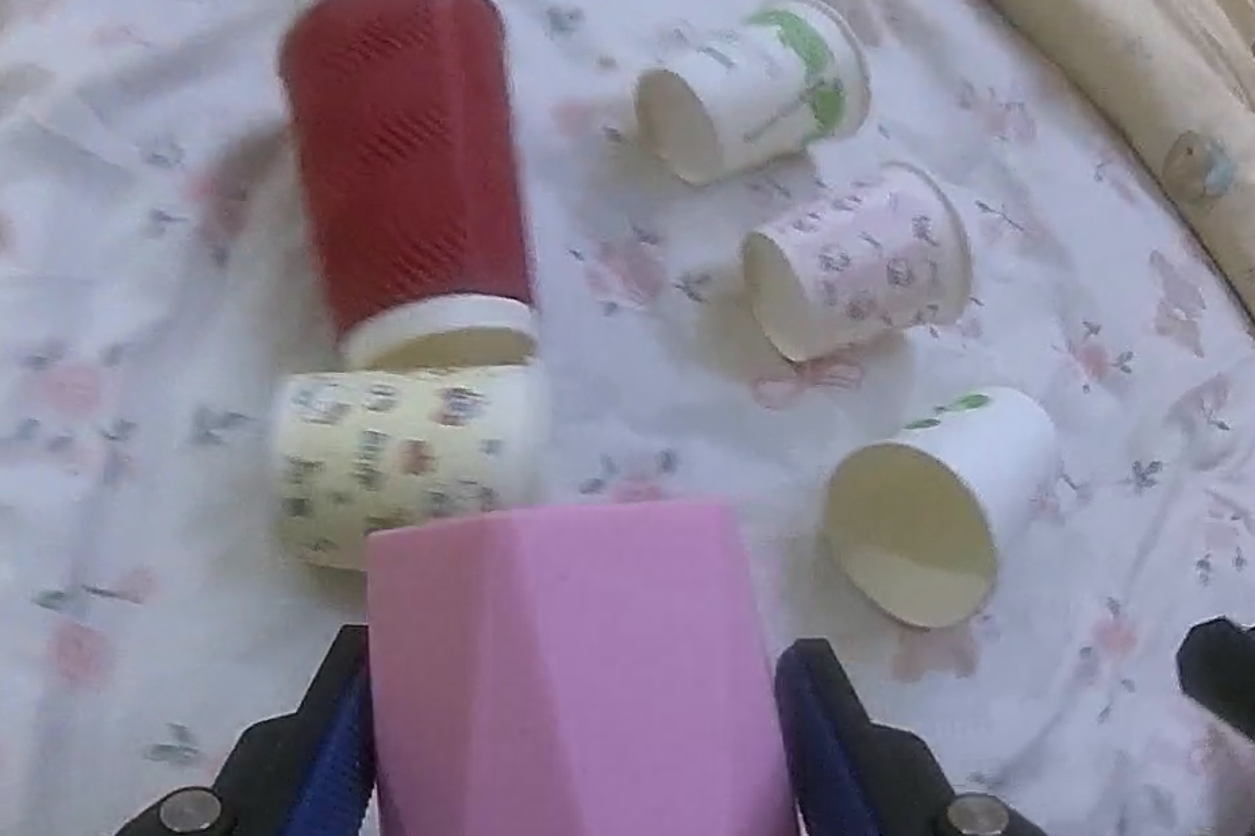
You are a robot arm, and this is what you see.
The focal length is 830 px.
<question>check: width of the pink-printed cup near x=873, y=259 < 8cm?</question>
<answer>Yes</answer>
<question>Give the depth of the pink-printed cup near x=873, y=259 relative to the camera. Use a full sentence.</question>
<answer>Seen from the camera, the pink-printed cup near x=873, y=259 lies at a depth of 28cm.</answer>
